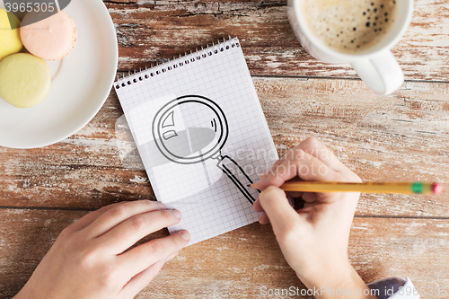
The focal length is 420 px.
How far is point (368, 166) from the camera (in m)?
0.37
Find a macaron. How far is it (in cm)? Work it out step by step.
Position in the image: (48, 34)
Opposite edges: (21, 29), (75, 40)
Apparent size = √((75 - 21)² + (40 - 29)²) = 55 px
Actual size ≈ 4.5 cm
Distance from the camera = focal length × actual size / apparent size = 420 × 4.5 / 55 = 34.4 cm
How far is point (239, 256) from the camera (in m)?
0.38
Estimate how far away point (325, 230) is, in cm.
32.8
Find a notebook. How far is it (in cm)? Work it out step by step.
Position in the image: (200, 136)
Opposite edges: (182, 57), (222, 232)
Apparent size = √((222 - 182)² + (232 - 57)²) = 180 px
Actual size ≈ 15.9 cm
Distance from the camera = focal length × actual size / apparent size = 420 × 15.9 / 180 = 37.1 cm
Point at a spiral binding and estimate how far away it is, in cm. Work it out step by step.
Position in the image: (176, 63)
Opposite edges: (114, 84), (238, 40)
Apparent size = √((238 - 114)² + (84 - 40)²) = 132 px
Actual size ≈ 11.5 cm
Distance from the camera = focal length × actual size / apparent size = 420 × 11.5 / 132 = 36.6 cm
